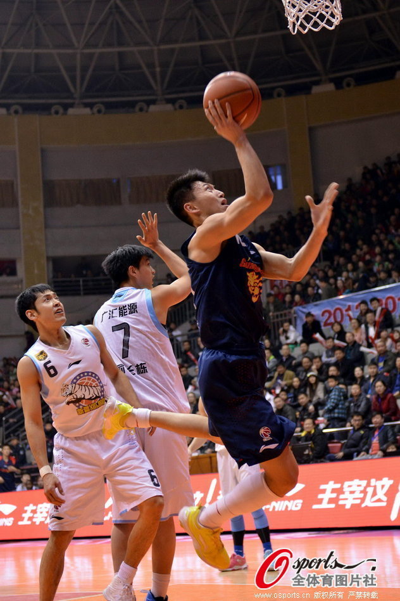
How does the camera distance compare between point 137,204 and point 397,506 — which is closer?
point 397,506

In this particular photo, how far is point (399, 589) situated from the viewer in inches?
181

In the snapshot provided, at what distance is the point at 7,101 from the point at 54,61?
6.85ft

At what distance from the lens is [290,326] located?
16016 mm

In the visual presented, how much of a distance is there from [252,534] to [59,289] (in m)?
15.6

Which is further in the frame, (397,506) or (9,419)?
(9,419)

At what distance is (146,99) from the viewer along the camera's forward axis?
24422 mm

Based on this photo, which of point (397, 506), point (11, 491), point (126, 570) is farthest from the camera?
point (11, 491)

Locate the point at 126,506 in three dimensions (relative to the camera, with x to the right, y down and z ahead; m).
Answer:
(-0.44, 1.25, 4.25)

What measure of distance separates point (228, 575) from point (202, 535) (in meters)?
2.29

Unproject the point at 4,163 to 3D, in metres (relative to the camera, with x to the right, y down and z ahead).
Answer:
(-6.59, -4.61, 23.62)

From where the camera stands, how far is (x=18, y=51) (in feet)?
70.2

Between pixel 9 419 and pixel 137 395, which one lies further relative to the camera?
pixel 9 419

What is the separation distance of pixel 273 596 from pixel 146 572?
215 centimetres

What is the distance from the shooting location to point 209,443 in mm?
13531

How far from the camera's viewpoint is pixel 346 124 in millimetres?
23156

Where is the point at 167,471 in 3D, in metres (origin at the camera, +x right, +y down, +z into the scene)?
(-0.21, 1.10, 4.53)

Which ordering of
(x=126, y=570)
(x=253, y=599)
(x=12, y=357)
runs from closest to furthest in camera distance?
(x=126, y=570) → (x=253, y=599) → (x=12, y=357)

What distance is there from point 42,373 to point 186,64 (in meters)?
21.0

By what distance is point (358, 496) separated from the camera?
336 inches

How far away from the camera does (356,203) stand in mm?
20078

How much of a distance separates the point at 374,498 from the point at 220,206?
5526mm

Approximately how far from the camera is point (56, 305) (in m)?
4.68
